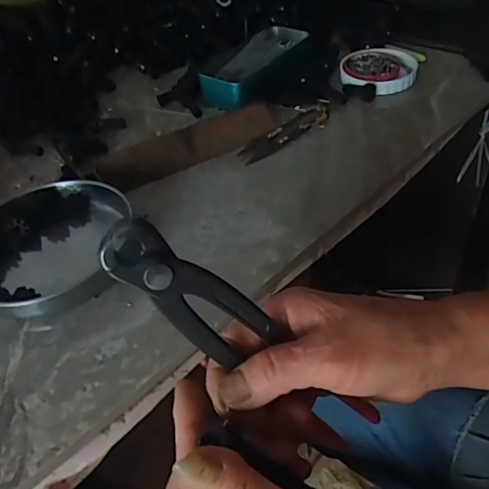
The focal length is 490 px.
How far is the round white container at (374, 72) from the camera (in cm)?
57.0
